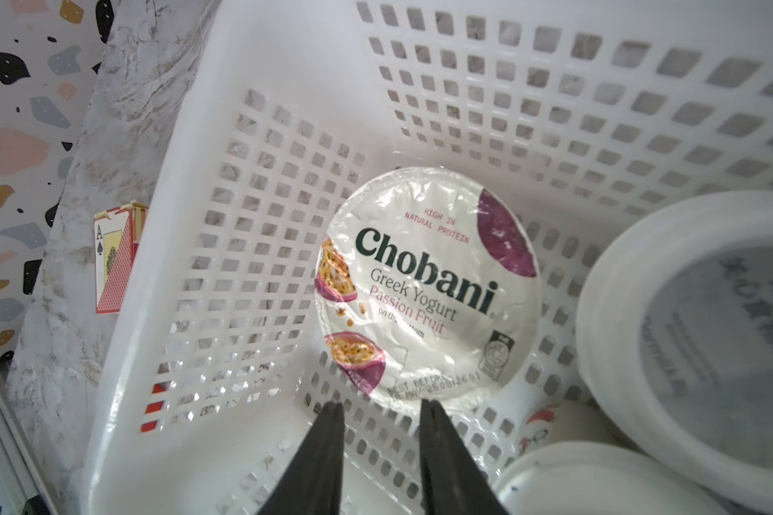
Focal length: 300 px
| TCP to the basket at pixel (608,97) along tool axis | 3.8 centimetres |
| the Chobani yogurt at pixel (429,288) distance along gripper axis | 3.4 centimetres |
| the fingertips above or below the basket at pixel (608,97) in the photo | below |
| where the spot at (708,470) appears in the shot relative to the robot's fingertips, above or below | below |
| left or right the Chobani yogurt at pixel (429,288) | right |
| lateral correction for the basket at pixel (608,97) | right 6.8 centimetres |
